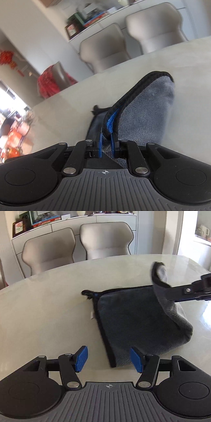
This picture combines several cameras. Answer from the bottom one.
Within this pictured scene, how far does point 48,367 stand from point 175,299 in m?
0.164

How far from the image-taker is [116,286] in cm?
32.7

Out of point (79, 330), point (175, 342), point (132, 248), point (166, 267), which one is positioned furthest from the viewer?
point (132, 248)

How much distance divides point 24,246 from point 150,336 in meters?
1.060

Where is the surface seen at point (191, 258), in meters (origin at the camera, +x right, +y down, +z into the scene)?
(1.181, -0.826, 1.236)

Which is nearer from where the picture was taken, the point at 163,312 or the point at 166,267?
the point at 163,312

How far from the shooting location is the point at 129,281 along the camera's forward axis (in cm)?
34.3

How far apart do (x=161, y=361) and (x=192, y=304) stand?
0.279 metres

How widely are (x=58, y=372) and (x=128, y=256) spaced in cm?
50.6

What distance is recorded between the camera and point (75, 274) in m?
0.389

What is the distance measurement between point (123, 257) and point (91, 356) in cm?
43.5

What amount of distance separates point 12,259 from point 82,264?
99.8 cm

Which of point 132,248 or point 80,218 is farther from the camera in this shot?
point 132,248

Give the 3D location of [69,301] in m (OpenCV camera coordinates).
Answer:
(-0.091, -0.038, 0.296)

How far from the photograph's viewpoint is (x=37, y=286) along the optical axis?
1.189 feet

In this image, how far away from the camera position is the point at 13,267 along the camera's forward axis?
2.970ft

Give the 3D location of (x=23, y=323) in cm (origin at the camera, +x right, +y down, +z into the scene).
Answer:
(-20.8, 1.6, 25.6)

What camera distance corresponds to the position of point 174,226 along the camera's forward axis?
2.791 feet

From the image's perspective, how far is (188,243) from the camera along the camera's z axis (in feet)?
3.045

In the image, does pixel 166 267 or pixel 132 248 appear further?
pixel 132 248

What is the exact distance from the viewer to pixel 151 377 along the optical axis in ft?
0.216

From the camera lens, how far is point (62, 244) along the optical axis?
776mm

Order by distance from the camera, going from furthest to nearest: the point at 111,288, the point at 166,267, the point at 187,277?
the point at 166,267, the point at 187,277, the point at 111,288
